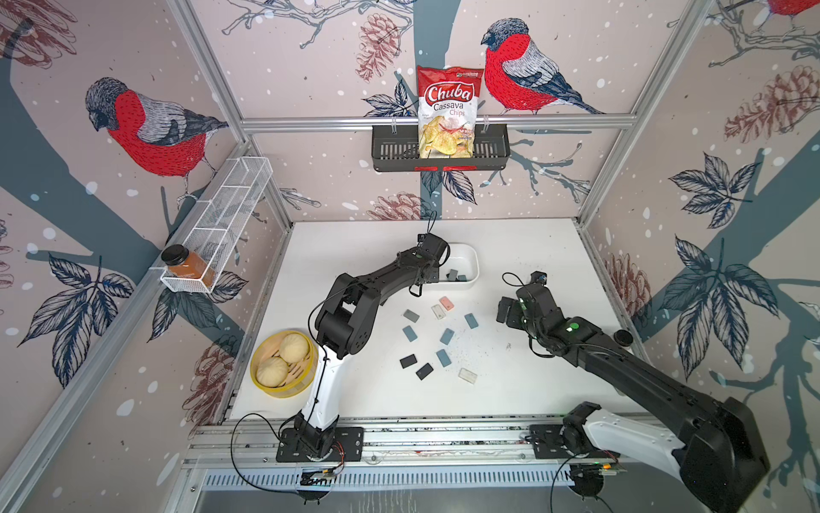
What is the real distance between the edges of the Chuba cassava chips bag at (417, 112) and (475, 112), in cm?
16.4
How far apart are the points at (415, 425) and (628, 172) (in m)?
1.006
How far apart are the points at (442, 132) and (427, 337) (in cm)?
59.3
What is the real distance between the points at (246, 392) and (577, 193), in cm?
129.7
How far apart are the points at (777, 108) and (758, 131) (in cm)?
4.5
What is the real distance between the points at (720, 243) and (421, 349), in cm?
77.3
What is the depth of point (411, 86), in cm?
90.2
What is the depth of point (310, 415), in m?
0.633
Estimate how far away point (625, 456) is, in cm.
56.0
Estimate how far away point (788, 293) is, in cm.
58.2
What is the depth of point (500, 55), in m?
0.847
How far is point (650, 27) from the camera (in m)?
0.780
